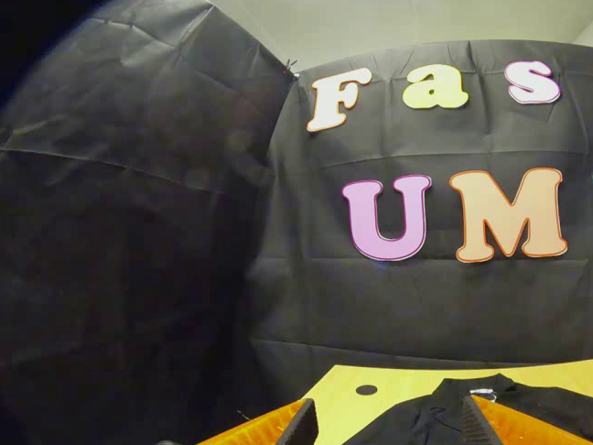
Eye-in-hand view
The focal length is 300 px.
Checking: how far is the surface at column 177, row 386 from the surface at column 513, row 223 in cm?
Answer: about 106.7 centimeters
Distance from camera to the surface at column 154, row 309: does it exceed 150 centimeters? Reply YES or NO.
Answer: NO
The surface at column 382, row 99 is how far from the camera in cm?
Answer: about 97.2 centimeters
